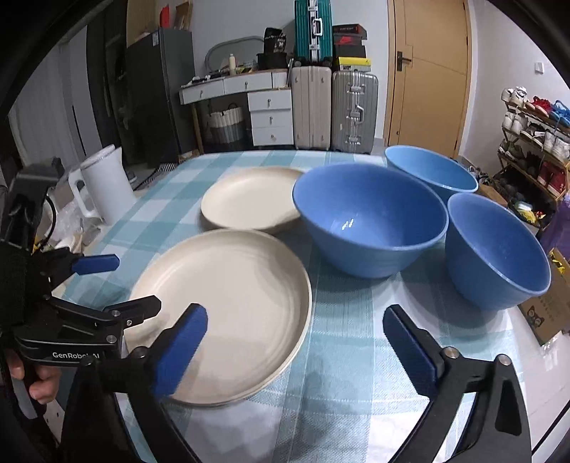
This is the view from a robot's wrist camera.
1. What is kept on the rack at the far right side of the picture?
The rack at the far right holds shoes.
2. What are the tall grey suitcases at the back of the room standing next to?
A white set of drawers
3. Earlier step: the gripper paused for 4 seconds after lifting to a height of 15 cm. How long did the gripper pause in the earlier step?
4 seconds
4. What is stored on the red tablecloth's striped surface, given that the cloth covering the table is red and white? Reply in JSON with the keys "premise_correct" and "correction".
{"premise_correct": false, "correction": "The tablecloth is blue and white, not red and white."}
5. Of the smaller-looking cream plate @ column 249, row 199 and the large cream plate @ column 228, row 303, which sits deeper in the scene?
the smaller-looking cream plate
